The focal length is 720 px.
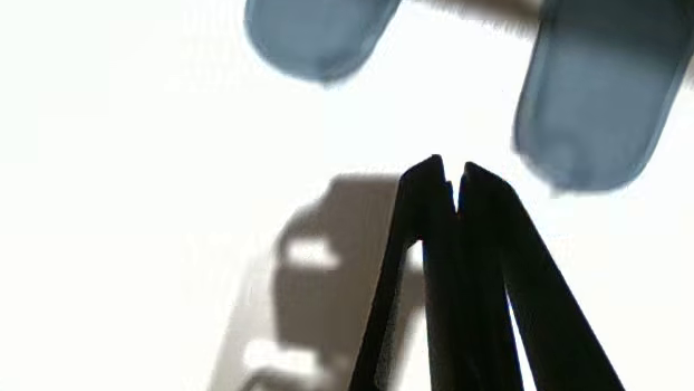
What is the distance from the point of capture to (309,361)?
0.468 metres

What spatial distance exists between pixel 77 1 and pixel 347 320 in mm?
251

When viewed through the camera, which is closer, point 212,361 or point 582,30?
point 582,30

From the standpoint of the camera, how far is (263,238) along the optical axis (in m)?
0.455

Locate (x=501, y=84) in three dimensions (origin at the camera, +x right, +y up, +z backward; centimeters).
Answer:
(9.2, 6.6, -42.1)

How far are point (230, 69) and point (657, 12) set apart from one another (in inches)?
9.72

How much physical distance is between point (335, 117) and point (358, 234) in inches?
2.86

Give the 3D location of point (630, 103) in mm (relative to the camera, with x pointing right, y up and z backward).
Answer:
(161, 52, -398)

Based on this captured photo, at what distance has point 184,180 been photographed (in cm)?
45.3

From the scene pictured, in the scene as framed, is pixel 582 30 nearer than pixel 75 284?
Yes

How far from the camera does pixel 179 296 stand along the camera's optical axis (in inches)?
18.43

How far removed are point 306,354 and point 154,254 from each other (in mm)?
116

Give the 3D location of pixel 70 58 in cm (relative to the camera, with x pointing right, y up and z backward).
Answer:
(-16.5, 8.2, -44.5)

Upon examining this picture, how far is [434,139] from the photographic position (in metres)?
0.432

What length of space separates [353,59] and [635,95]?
0.531 ft

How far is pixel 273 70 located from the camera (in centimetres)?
43.4

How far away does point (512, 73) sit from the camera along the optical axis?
1.376 feet

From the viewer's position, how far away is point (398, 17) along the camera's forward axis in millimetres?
420

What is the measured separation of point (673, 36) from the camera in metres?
0.389

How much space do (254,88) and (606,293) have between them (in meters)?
0.250
